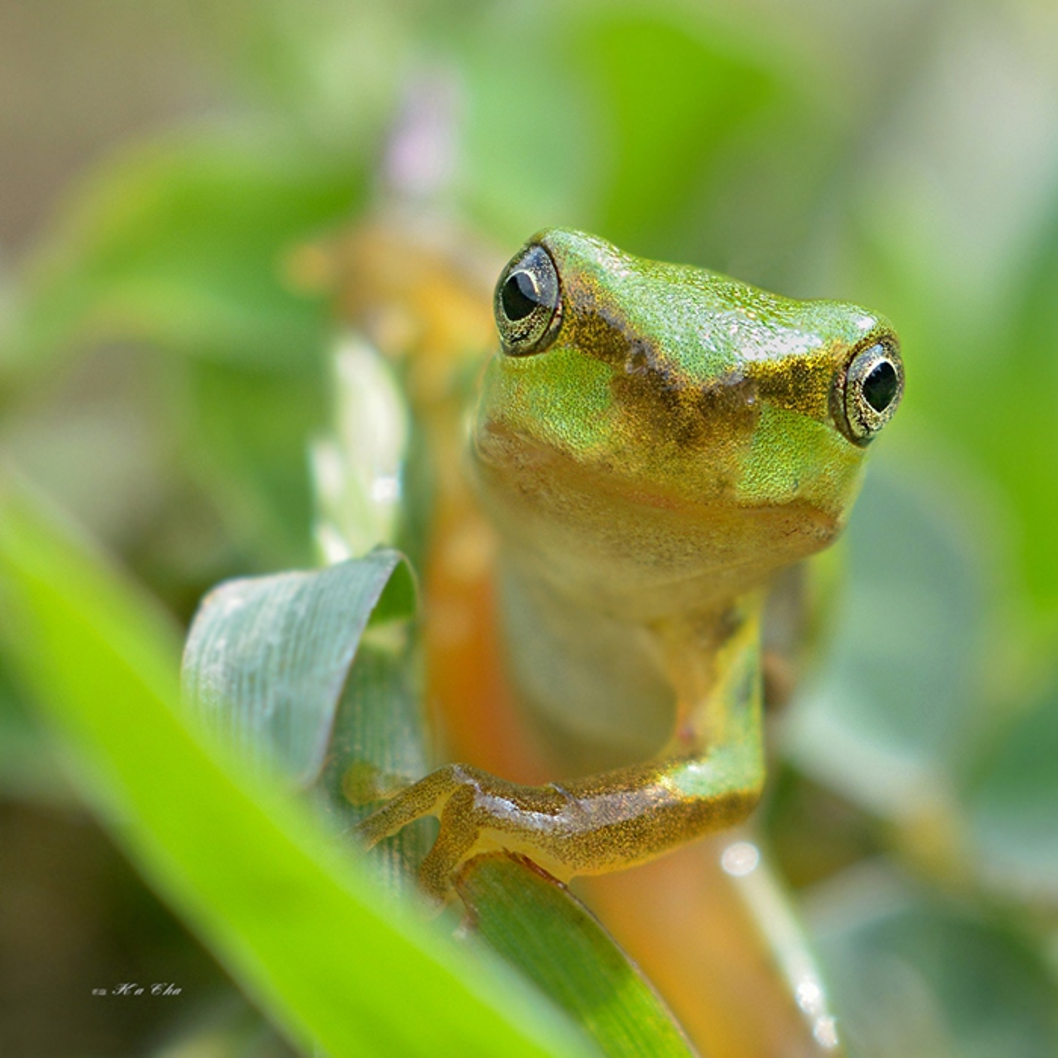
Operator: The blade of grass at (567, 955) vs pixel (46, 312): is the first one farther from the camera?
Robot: no
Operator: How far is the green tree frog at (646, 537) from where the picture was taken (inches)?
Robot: That's 2.2 inches.
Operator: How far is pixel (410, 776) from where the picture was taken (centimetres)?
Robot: It's roughly 5.2 centimetres from the lens.
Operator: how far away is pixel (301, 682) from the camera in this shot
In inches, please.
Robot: 1.9 inches, roughly.
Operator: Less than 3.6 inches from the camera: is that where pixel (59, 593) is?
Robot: yes
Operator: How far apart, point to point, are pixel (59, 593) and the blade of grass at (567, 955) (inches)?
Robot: Best guess: 0.7 inches.
